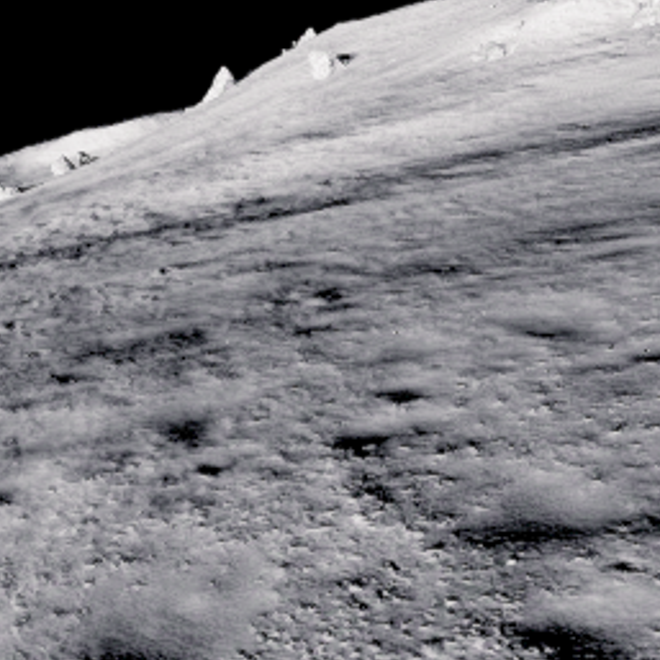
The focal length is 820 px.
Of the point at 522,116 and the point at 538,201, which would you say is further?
the point at 522,116

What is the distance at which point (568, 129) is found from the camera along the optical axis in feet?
91.9

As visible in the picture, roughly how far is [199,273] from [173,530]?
12075mm

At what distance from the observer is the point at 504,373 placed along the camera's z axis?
8.17 meters

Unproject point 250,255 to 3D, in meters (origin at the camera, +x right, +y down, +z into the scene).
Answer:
(-1.88, -1.71, 18.79)

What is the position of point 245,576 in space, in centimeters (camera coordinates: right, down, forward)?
(-59, 167, 555)

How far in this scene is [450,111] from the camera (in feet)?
130

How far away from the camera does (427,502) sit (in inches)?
237

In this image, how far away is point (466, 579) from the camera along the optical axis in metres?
5.02

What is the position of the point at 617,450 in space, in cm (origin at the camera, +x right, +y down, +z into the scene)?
(206, 88, 618)

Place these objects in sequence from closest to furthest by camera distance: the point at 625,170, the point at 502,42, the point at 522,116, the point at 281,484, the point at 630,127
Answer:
1. the point at 281,484
2. the point at 625,170
3. the point at 630,127
4. the point at 522,116
5. the point at 502,42

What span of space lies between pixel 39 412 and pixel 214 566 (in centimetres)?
557

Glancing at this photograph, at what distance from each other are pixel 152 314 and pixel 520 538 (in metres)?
10.6

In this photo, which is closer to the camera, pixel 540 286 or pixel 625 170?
pixel 540 286

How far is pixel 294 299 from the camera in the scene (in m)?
13.4

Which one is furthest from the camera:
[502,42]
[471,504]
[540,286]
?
[502,42]

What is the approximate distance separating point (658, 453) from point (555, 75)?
3805 centimetres

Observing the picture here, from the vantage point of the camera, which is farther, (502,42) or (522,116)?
(502,42)

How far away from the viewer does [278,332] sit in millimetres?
11596

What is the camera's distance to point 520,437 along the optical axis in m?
6.73

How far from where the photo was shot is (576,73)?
1570 inches

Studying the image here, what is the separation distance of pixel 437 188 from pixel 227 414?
579 inches

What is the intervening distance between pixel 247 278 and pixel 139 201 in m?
26.2
